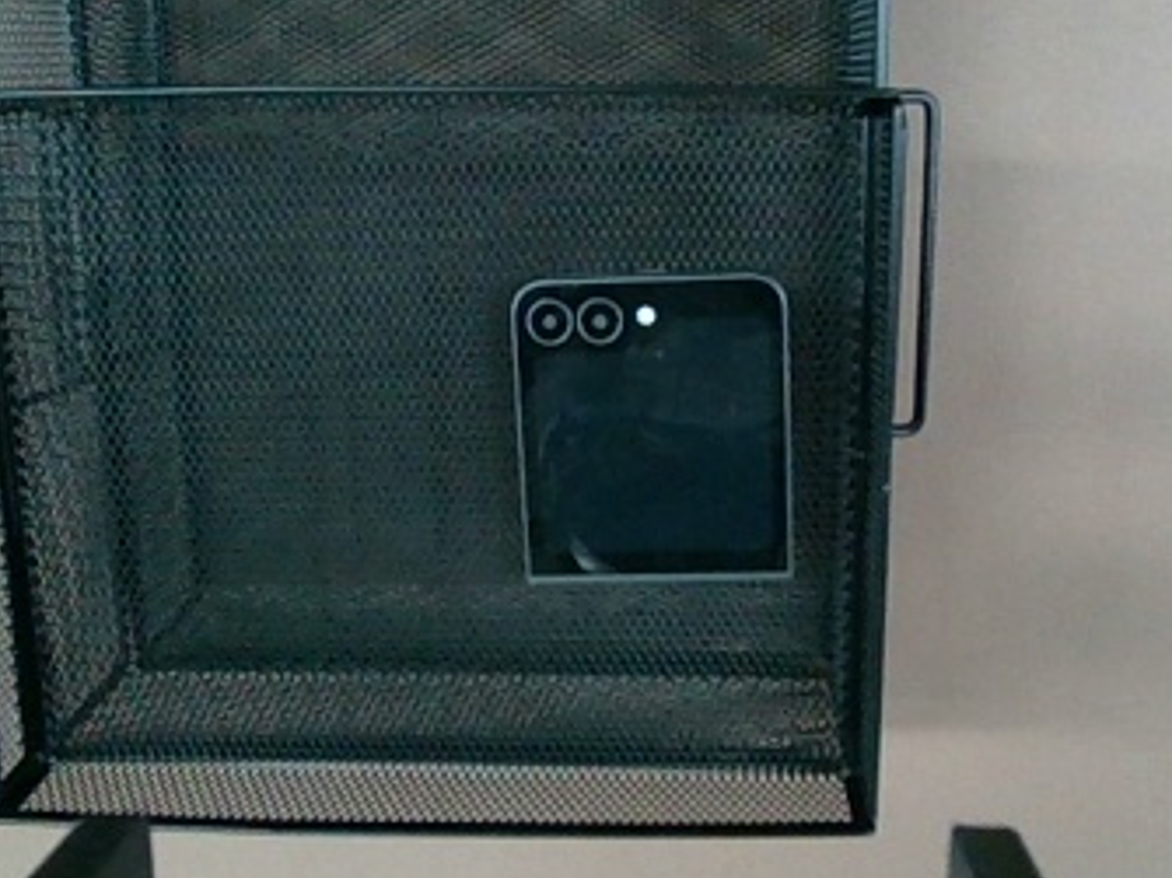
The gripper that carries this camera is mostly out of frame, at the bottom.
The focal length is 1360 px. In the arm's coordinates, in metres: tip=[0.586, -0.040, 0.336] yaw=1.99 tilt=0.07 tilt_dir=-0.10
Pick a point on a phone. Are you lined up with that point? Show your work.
Phone: at (648, 379)
Where the gripper would land: (632, 456)
Gap right in the image ≈ 0.004 m
Gap up in the image ≈ 0.020 m
Image right, in the arm's axes = (cos(yaw), sin(yaw)) = (cos(1.99), sin(1.99)) = (-0.407, 0.913)
Image up, in the arm's axes = (-sin(yaw), cos(yaw)) = (-0.913, -0.407)
Move = gap right * image right + gap up * image up = 0.004 * (-0.407, 0.913) + 0.020 * (-0.913, -0.407) = (-0.020, -0.004) m
Goal = tip + move = (0.586, -0.040) + (-0.020, -0.004) = (0.566, -0.044) m
Length of the move = sqrt((-0.020)^2 + (-0.004)^2) = 0.02040 m
Lined up (within 0.02 m)? 0.02040 >= 0.02, so no
